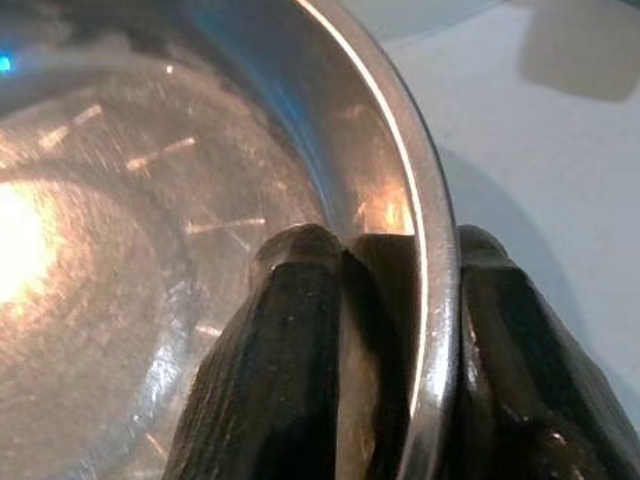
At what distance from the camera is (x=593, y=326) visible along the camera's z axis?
0.110 m

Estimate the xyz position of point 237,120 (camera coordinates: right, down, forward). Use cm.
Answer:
(-1.8, -2.7, 12.7)

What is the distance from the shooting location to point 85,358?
0.117 m

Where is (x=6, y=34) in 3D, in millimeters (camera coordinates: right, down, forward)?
(-73, -48, 135)

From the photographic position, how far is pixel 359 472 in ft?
0.242

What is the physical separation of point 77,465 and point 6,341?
30mm

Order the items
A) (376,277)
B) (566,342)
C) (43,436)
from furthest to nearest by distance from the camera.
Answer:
1. (43,436)
2. (376,277)
3. (566,342)

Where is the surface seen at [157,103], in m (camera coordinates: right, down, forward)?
(-0.037, -0.031, 0.132)

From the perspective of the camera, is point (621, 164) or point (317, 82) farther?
point (621, 164)

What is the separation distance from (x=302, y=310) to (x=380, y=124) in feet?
0.107

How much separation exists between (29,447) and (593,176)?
131mm

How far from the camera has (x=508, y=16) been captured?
159mm

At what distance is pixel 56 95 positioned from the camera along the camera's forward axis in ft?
0.456

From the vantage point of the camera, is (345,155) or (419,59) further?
(419,59)

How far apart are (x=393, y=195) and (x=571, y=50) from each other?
0.312 feet

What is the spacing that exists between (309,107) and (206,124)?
3.1 centimetres

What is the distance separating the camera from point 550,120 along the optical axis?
13.7 centimetres

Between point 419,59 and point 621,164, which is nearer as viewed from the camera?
point 621,164

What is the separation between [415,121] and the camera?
0.082 m

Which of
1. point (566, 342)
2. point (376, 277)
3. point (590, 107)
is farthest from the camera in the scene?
point (590, 107)

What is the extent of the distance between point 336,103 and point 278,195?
0.029 meters

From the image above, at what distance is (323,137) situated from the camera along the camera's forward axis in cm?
11.0

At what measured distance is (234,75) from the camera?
0.399 ft
